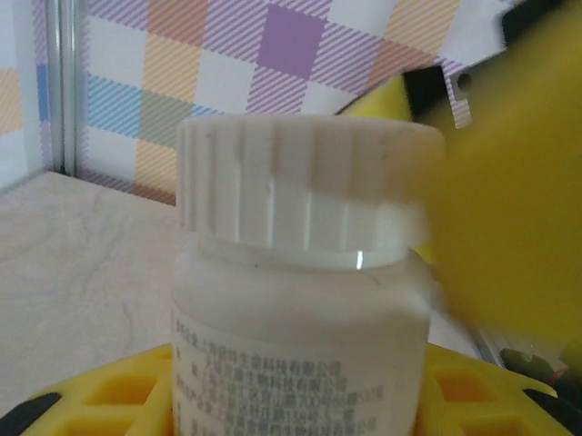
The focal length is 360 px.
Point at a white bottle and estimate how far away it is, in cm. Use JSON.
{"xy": [300, 312], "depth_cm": 4.7}
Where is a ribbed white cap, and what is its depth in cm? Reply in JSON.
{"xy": [294, 182], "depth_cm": 4.0}
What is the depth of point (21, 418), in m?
0.054
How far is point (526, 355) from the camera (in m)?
0.499
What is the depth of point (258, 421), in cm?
4.9
